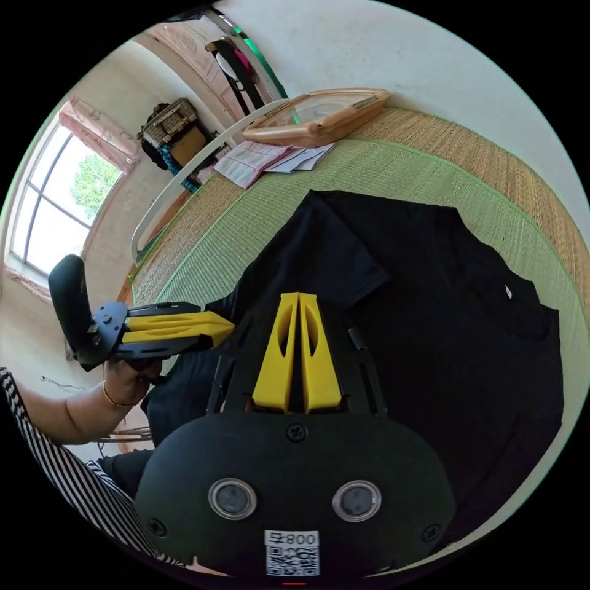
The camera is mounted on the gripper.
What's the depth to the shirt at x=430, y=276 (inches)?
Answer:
roughly 6.5 inches
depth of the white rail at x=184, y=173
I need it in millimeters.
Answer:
roughly 460 millimeters
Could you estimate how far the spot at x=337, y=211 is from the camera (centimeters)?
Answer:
roughly 23.8 centimeters
